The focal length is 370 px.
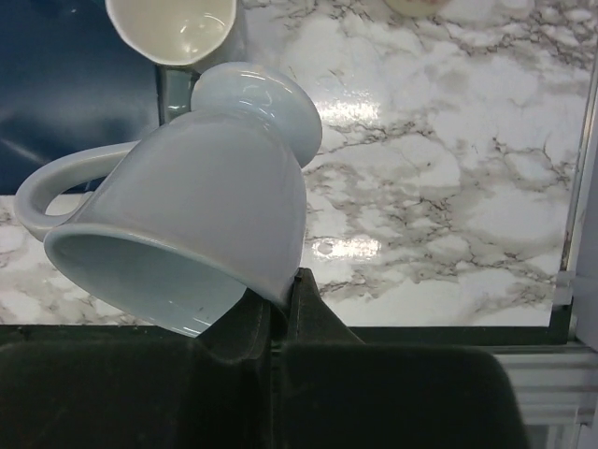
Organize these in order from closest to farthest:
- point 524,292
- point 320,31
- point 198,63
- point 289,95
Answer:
1. point 289,95
2. point 198,63
3. point 320,31
4. point 524,292

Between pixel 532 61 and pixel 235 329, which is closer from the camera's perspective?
pixel 235 329

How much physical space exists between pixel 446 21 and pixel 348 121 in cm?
12.7

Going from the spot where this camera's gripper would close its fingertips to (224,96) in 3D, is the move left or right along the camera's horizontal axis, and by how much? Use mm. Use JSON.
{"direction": "left", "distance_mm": 26}

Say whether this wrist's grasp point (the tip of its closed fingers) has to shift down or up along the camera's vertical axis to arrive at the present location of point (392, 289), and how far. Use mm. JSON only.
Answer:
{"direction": "down", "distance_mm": 47}

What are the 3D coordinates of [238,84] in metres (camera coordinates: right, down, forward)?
(-0.026, -0.058, 0.150)

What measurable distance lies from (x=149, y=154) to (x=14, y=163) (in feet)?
1.062

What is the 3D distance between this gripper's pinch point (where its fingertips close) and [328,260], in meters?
0.234

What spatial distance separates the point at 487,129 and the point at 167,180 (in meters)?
0.346

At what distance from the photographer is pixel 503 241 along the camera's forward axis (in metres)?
0.384

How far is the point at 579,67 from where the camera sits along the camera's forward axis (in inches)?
13.84

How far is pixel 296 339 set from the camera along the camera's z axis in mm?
77

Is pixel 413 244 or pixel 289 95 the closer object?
pixel 289 95

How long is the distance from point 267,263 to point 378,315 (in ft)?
1.025

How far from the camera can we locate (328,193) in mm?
366

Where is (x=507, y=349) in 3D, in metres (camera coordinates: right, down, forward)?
(0.235, 0.140, 0.413)

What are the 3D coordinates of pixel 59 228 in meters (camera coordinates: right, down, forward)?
(-0.068, 0.001, 0.101)

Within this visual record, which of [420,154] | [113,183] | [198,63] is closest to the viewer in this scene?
[113,183]

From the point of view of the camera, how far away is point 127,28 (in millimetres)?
231

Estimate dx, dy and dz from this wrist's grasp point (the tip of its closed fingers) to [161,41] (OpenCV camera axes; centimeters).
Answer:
(-8.7, -14.3, 9.3)

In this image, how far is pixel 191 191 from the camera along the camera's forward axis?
10.6 cm

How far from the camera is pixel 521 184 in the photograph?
37.2 cm

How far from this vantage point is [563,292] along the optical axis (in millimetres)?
405

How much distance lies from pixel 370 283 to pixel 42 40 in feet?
1.267

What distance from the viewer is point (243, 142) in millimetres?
125

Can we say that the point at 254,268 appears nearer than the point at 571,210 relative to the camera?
Yes

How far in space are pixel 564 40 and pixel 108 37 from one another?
0.426 metres
